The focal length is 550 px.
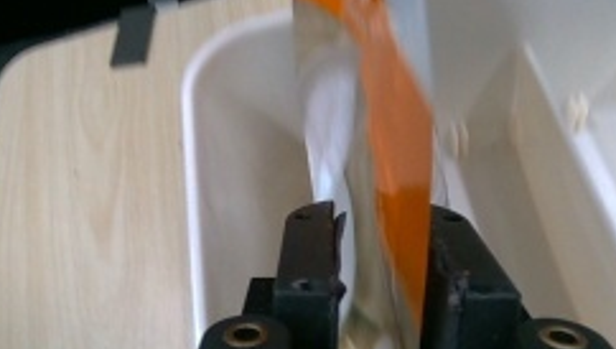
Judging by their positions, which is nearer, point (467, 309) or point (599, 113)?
point (467, 309)

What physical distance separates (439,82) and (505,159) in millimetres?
52

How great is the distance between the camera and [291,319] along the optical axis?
0.075m

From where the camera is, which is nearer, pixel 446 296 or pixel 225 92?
pixel 446 296

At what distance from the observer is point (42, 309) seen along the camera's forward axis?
25.1 cm

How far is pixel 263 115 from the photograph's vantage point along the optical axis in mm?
209

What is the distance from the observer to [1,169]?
0.982 feet

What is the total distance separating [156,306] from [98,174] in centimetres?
8.4

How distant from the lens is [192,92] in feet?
0.574

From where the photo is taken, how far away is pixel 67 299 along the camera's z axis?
251mm

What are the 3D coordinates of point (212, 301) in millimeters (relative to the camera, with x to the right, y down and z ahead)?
(-24, 33, 140)

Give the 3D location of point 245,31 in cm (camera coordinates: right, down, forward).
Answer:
(-2.0, -4.6, 18.2)

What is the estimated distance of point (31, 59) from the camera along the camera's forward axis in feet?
1.115

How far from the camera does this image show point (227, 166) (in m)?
0.182

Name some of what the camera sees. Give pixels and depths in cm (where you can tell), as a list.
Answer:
- packet [378, 156]
- divider [566, 169]: 19.1 cm

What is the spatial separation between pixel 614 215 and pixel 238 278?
0.511 feet

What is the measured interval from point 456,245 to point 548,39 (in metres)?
0.145
